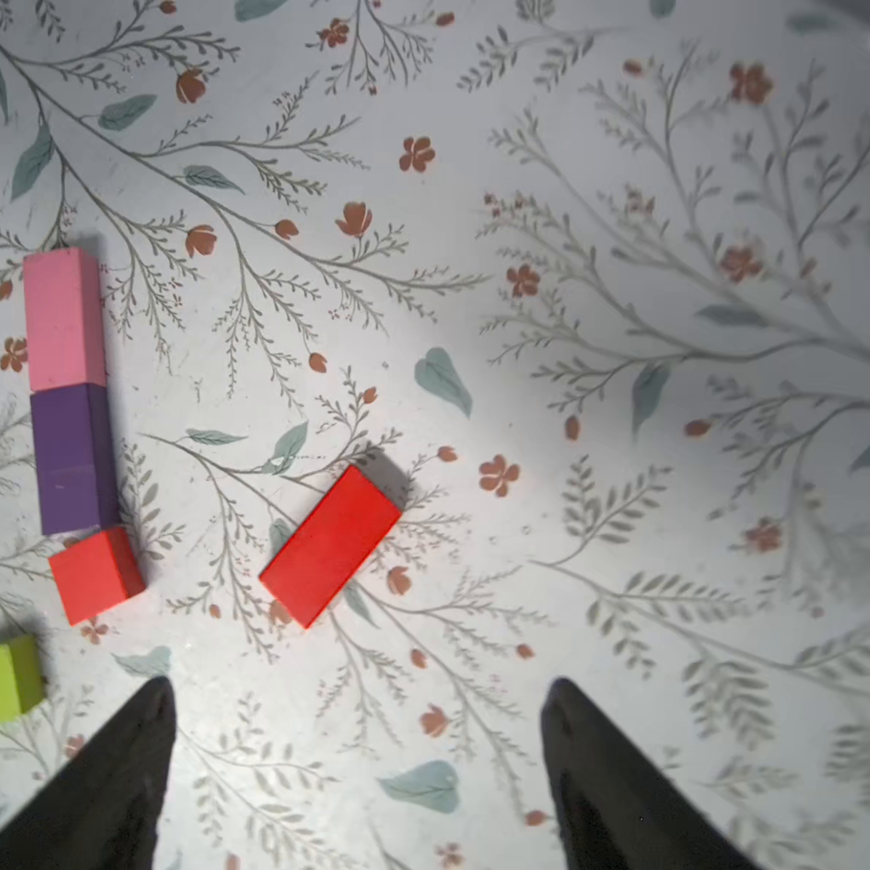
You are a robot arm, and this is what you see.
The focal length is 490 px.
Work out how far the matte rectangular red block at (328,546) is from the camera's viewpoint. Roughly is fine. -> 0.20 m
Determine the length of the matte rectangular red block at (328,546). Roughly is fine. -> 0.06 m
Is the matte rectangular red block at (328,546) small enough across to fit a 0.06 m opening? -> Yep
